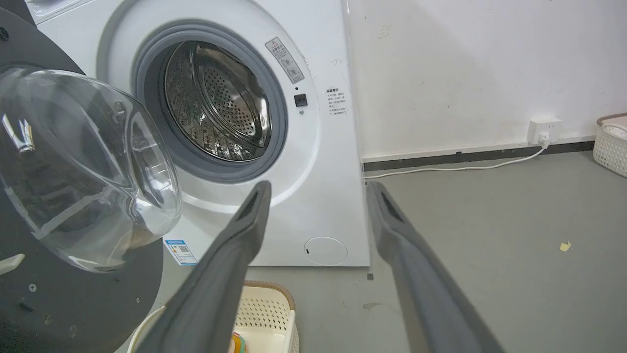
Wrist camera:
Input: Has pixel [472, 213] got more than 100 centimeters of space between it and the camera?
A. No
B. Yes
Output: A. No
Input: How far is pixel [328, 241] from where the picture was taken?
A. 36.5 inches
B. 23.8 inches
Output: B. 23.8 inches
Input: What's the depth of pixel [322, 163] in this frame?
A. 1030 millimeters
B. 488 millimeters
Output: B. 488 millimeters
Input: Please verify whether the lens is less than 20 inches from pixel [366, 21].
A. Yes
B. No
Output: B. No
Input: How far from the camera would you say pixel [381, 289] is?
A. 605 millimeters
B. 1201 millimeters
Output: A. 605 millimeters
